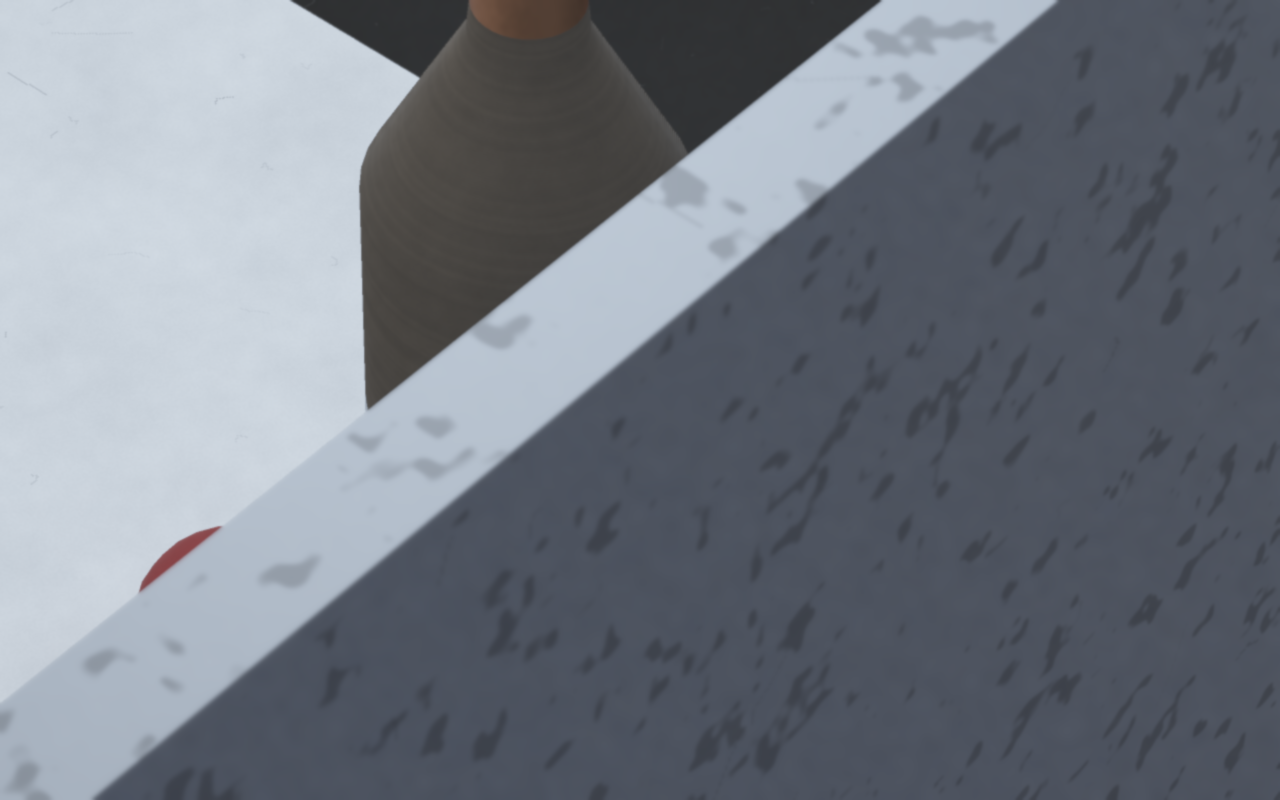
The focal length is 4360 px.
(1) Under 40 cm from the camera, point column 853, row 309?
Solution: no
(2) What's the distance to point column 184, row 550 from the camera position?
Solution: 128.9 cm
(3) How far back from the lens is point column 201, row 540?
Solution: 129.1 cm
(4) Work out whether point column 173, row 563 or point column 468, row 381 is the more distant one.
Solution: point column 173, row 563
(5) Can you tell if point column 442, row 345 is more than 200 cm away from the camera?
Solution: no
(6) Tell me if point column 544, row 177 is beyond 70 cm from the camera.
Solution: yes
